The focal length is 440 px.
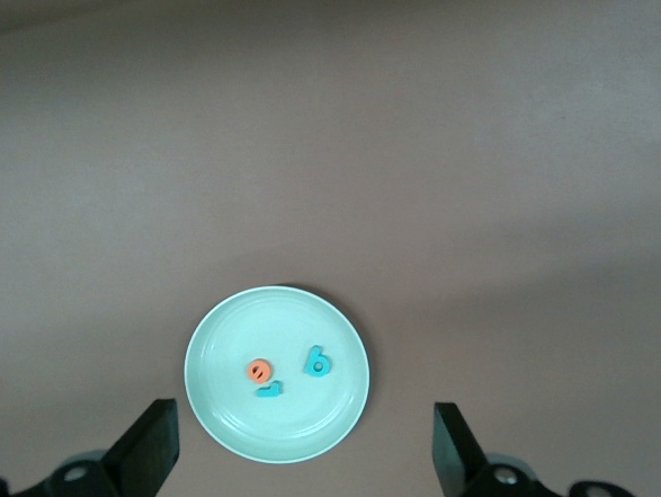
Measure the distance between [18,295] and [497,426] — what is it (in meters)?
0.564

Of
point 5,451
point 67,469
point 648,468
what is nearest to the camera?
point 67,469

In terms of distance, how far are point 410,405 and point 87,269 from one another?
0.394m

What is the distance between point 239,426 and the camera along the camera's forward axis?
0.491 m

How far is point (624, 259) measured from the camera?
45.9 centimetres

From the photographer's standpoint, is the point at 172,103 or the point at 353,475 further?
the point at 353,475

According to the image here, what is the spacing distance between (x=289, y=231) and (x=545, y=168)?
278 millimetres

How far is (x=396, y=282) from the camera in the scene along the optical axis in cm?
47.4

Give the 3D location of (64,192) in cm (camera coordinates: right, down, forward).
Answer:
(-29.2, -6.2, 48.1)

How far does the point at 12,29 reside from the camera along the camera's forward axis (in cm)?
46.5

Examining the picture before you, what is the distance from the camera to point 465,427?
0.127 meters

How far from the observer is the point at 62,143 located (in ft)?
1.558

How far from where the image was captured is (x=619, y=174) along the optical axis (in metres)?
0.449

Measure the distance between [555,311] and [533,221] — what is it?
103 mm

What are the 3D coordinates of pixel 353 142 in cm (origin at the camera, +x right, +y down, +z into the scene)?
(2.4, -11.1, 45.9)

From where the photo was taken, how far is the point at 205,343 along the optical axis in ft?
1.570

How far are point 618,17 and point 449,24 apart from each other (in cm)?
16.9

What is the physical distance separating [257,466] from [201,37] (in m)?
0.479

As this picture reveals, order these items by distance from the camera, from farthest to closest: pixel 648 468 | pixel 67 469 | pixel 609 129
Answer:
pixel 648 468 → pixel 609 129 → pixel 67 469

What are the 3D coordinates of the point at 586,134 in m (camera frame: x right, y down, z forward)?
(0.266, -0.118, 0.447)

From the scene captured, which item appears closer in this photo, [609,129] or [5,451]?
[609,129]

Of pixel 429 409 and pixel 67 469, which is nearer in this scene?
pixel 67 469

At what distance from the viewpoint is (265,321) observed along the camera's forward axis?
48.2 cm
